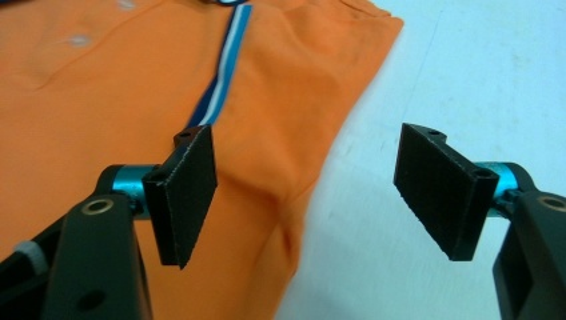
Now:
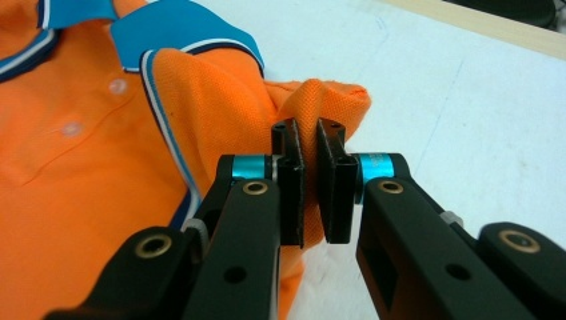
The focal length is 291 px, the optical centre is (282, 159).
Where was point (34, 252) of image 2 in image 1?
[57, 143]
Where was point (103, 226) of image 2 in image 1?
[125, 119]
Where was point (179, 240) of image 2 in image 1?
on the gripper
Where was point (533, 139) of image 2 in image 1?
[522, 39]
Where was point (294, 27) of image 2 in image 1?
out of view
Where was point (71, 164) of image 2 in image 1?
[83, 71]
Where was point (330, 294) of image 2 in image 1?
[356, 160]
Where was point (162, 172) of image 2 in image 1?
[178, 74]
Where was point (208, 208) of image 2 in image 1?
on the gripper
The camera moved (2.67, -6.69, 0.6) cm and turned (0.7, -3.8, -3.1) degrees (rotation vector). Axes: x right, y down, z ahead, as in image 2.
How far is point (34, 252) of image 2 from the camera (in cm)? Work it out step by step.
Same point in image 1: (57, 143)
Lens distortion: small
Without the rotation = (57, 143) rotated by (-0.7, 3.8, 3.1) degrees = (88, 136)
Shift in y = 136 - 252 = -116 px
Pixels from centre = 136 - 159 = -23 px
Depth = (focal length · move down - pixels from centre · move ahead) / shift = (291 · (-6.69) - (-23) · 0.6) / (-116) = (-1946.79 - (-13.8)) / (-116) = -1932.99 / (-116) = 16.7 cm
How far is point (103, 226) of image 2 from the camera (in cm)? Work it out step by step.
Same point in image 1: (125, 119)
Lens distortion: small
Without the rotation = (125, 119) rotated by (-0.7, 3.8, 3.1) degrees = (152, 116)
Shift in y = 116 - 226 = -110 px
Pixels from centre = 116 - 159 = -43 px
Depth = (focal length · move down - pixels from centre · move ahead) / shift = (291 · (-6.69) - (-43) · 0.6) / (-110) = (-1946.79 - (-25.8)) / (-110) = -1920.99 / (-110) = 17.5 cm
